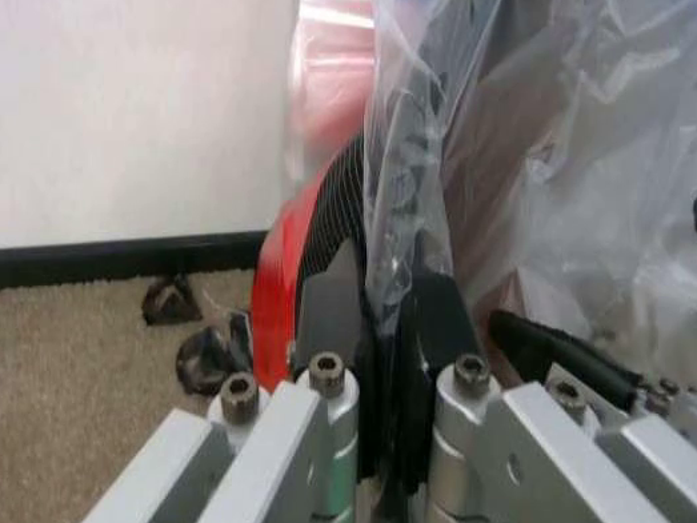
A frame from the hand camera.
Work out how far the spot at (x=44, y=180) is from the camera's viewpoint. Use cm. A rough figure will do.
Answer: ~39 cm.
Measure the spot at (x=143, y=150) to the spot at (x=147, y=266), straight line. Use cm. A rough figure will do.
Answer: ~14 cm.
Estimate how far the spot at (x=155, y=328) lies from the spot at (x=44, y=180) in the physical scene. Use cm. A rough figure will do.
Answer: ~17 cm.
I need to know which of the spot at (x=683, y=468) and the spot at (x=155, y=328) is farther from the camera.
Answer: The spot at (x=155, y=328).
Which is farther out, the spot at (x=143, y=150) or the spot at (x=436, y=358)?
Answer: The spot at (x=143, y=150).
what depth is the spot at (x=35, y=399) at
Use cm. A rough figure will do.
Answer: ~43 cm.
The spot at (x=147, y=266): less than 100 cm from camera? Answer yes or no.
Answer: Yes.
